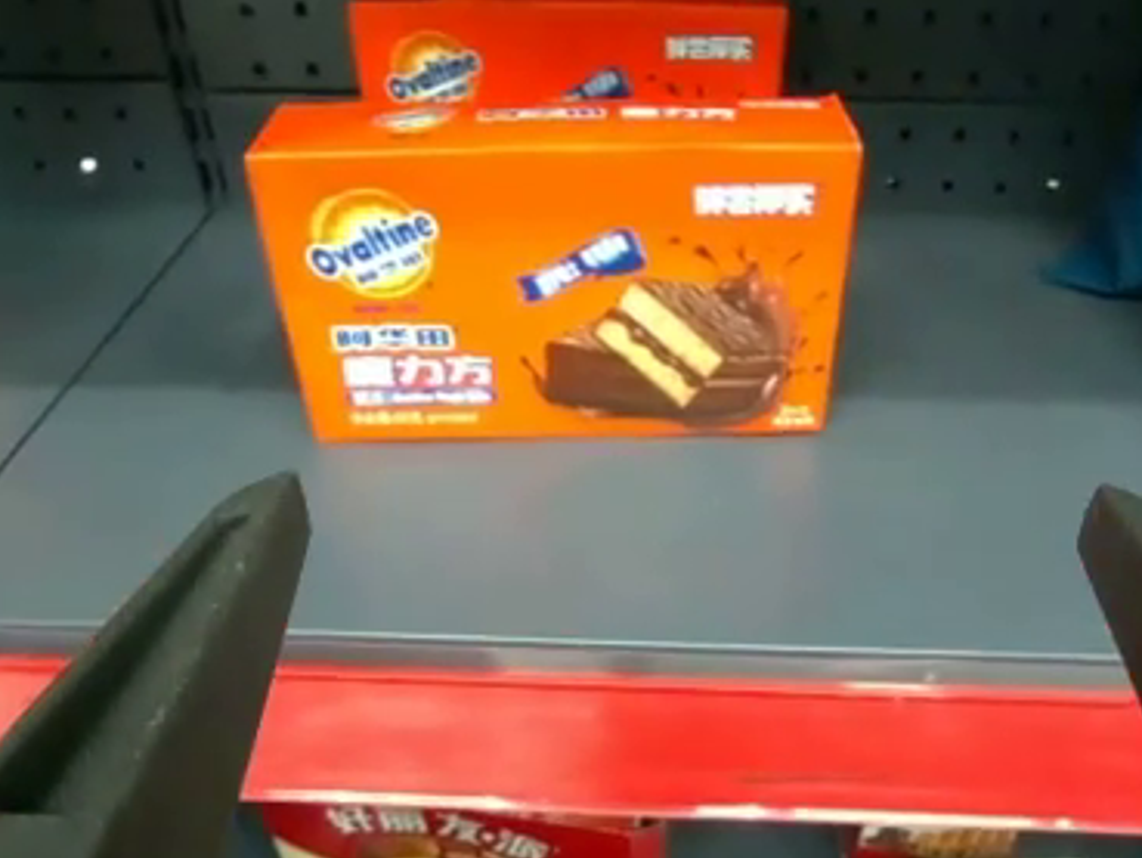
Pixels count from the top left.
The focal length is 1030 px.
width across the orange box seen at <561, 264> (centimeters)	11
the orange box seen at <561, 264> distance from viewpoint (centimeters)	32
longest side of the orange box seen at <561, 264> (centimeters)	18
